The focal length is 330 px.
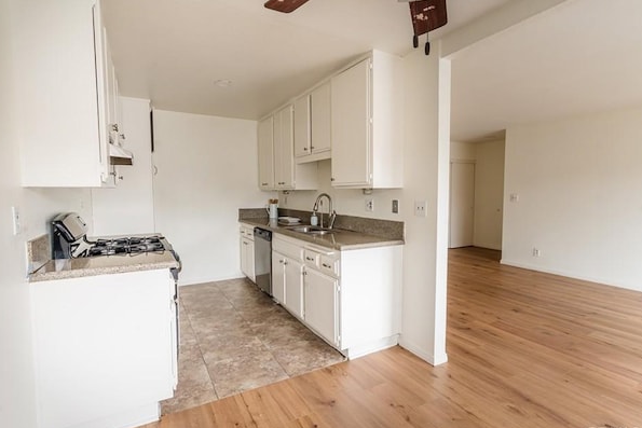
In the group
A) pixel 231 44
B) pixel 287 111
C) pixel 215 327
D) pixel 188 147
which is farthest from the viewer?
pixel 188 147

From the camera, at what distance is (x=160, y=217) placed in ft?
14.1

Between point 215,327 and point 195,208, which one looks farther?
point 195,208

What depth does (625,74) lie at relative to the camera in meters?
3.01

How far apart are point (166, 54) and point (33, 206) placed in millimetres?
1466

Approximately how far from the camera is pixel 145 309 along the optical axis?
1787mm

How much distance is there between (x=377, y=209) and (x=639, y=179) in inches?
151

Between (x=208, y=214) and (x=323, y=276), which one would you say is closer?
(x=323, y=276)

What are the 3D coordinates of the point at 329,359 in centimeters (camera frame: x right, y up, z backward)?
(7, -111, -252)

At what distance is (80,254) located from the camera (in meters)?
2.21

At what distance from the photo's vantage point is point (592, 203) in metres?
4.60

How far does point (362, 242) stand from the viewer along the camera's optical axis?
8.35 ft

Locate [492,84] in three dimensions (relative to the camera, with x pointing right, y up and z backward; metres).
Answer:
(1.77, 1.33, -3.33)

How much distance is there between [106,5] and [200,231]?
9.92ft

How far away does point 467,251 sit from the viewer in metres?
6.76

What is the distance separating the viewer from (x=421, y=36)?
224 cm

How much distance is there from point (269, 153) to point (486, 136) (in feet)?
14.5

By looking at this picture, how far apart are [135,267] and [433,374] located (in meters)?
2.02

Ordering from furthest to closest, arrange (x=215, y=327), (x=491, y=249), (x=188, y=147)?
(x=491, y=249)
(x=188, y=147)
(x=215, y=327)

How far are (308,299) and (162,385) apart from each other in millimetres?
1294

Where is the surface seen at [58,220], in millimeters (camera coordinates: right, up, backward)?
(-1591, -39, -2049)

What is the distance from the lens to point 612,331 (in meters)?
2.96

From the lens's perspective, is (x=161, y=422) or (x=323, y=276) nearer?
(x=161, y=422)
